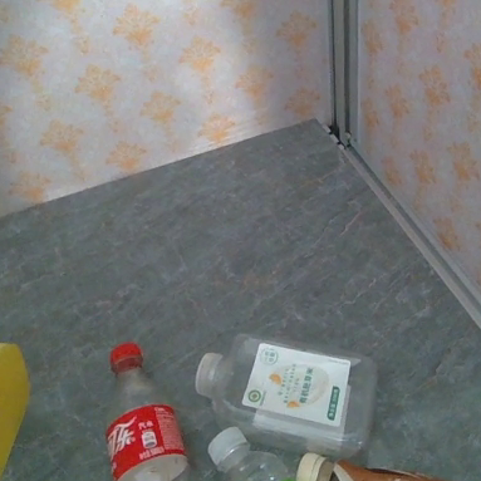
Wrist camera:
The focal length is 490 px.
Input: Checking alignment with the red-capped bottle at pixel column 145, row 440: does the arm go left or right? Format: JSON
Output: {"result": "left"}
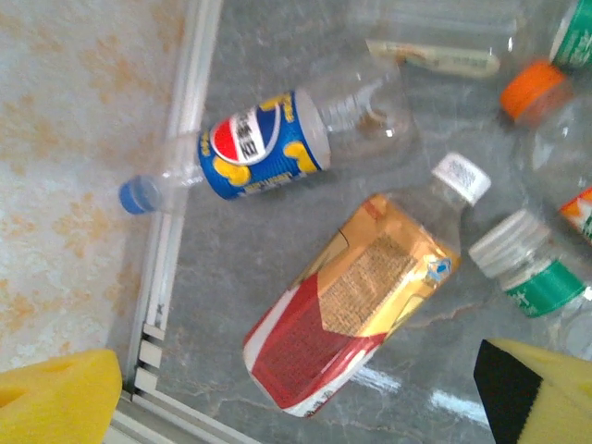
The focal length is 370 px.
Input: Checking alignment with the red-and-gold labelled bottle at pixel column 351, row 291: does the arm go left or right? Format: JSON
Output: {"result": "right"}
